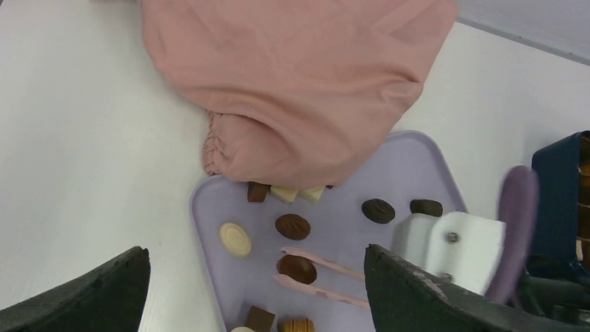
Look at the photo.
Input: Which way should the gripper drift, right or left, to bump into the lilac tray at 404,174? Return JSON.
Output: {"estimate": "right"}
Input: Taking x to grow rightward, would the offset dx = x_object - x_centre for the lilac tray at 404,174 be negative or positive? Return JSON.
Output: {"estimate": "positive"}
